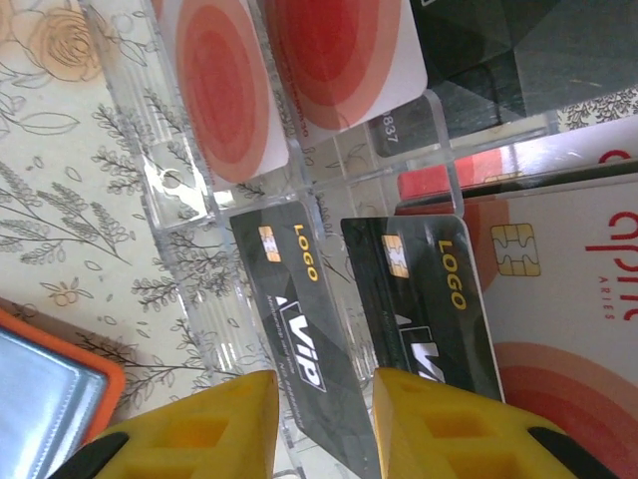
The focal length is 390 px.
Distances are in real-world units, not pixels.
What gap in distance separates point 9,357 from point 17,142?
8.1 centimetres

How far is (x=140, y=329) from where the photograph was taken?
0.533 ft

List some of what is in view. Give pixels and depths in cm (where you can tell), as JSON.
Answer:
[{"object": "black credit card", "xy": [294, 300]}, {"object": "clear tray", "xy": [180, 191]}, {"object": "holder", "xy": [60, 383], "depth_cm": 14.5}]

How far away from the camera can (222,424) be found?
0.231 feet

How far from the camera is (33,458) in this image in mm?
148

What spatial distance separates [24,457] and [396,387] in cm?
15.6

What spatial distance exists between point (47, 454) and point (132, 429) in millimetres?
121

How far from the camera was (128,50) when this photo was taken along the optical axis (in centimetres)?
15.0

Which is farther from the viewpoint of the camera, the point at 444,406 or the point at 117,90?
the point at 117,90

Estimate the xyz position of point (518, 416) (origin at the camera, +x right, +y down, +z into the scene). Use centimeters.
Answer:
(3.4, 3.1, 6.7)

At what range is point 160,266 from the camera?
0.527 ft

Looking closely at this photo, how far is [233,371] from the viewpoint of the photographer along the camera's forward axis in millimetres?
170

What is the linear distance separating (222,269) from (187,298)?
0.019 metres

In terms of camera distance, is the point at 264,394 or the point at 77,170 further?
the point at 77,170

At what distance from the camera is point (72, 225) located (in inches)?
6.06

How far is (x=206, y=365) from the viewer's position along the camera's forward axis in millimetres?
168

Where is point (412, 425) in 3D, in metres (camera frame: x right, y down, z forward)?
(0.015, 0.031, 0.065)

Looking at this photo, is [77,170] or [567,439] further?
[77,170]
